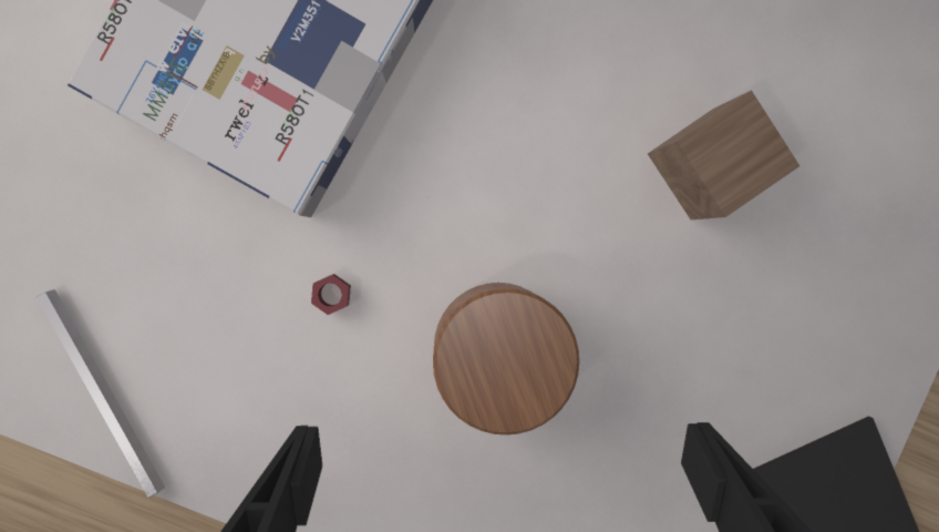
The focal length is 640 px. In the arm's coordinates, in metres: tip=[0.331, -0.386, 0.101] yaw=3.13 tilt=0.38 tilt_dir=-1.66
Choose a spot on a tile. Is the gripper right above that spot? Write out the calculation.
Tile: pixel (842, 482)
Spot straight below the gripper: (485, 388)
Offset right in the image ≈ 0.140 m
Offset up in the image ≈ -0.045 m
Image right, in the arm's axes = (cos(yaw), sin(yaw)) = (cos(3.13), sin(3.13)) = (-1.000, 0.012)
Image up, in the arm's axes = (-sin(yaw), cos(yaw)) = (-0.012, -1.000)
Move = offset right × image right + offset up × image up = 0.140 × (-1.000, 0.012) + (-0.045) × (-0.012, -1.000) = (-0.139, 0.047) m
Goal = tip + move = (0.331, -0.386) + (-0.139, 0.047) = (0.192, -0.339) m
Length of the move = √((-0.139)² + 0.047²) = 0.147 m
Lined up (within 0.02 m)? 0.147 ≥ 0.02, so no
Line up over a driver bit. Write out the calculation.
Driver bit: pixel (101, 392)
Spot straight below the gripper: (485, 388)
Offset right in the image ≈ -0.136 m
Offset up in the image ≈ -0.007 m
Image right, in the arm's axes = (cos(yaw), sin(yaw)) = (cos(3.13), sin(3.13)) = (-1.000, 0.012)
Image up, in the arm's axes = (-sin(yaw), cos(yaw)) = (-0.012, -1.000)
Move = offset right × image right + offset up × image up = -0.136 × (-1.000, 0.012) + (-0.007) × (-0.012, -1.000) = (0.136, 0.005) m
Goal = tip + move = (0.331, -0.386) + (0.136, 0.005) = (0.467, -0.381) m
Length of the move = √(0.136² + 0.005²) = 0.136 m
Lined up before moving (within 0.02 m)? 0.136 ≥ 0.02, so no
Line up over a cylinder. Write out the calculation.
Cylinder: pixel (504, 359)
Spot straight below the gripper: (485, 388)
Offset right in the image ≈ 0.006 m
Offset up in the image ≈ 0.009 m
Image right, in the arm's axes = (cos(yaw), sin(yaw)) = (cos(3.13), sin(3.13)) = (-1.000, 0.012)
Image up, in the arm's axes = (-sin(yaw), cos(yaw)) = (-0.012, -1.000)
Move = offset right × image right + offset up × image up = 0.006 × (-1.000, 0.012) + 0.009 × (-0.012, -1.000) = (-0.006, -0.009) m
Goal = tip + move = (0.331, -0.386) + (-0.006, -0.009) = (0.325, -0.395) m
Length of the move = √((-0.006)² + (-0.009)²) = 0.011 m
Lined up before moving (within 0.02 m)? 0.011 < 0.02, so yes
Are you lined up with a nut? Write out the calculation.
Nut: pixel (319, 299)
Spot straight below the gripper: (485, 388)
Offset right in the image ≈ -0.058 m
Offset up in the image ≈ 0.026 m
Image right, in the arm's axes = (cos(yaw), sin(yaw)) = (cos(3.13), sin(3.13)) = (-1.000, 0.012)
Image up, in the arm's axes = (-sin(yaw), cos(yaw)) = (-0.012, -1.000)
Move = offset right × image right + offset up × image up = -0.058 × (-1.000, 0.012) + 0.026 × (-0.012, -1.000) = (0.058, -0.027) m
Goal = tip + move = (0.331, -0.386) + (0.058, -0.027) = (0.389, -0.413) m
Length of the move = √(0.058² + (-0.027)²) = 0.064 m
Lined up (within 0.02 m)? 0.064 ≥ 0.02, so no
